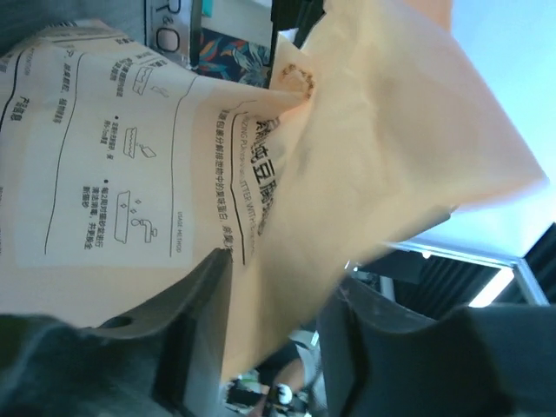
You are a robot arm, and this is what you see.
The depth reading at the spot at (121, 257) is 6.3 in.
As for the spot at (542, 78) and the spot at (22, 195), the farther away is the spot at (542, 78).
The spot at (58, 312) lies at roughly 5.8 in from the camera.
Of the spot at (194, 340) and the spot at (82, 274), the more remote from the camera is the spot at (82, 274).
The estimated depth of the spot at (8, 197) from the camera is 6.0 in.
